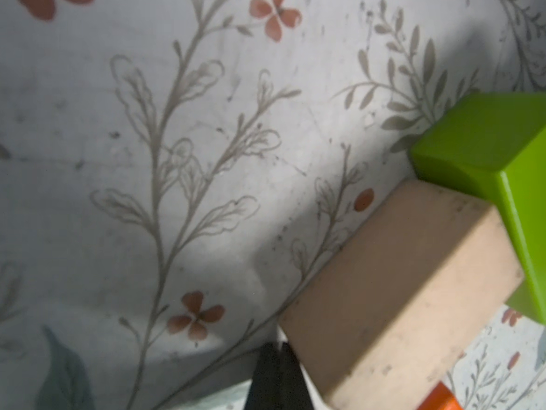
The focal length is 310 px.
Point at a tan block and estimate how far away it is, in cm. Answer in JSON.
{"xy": [380, 325], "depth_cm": 7.2}
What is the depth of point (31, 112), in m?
0.060
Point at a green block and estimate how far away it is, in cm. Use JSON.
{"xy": [501, 150], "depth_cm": 7.6}
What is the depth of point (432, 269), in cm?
7.3
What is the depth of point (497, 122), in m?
0.084
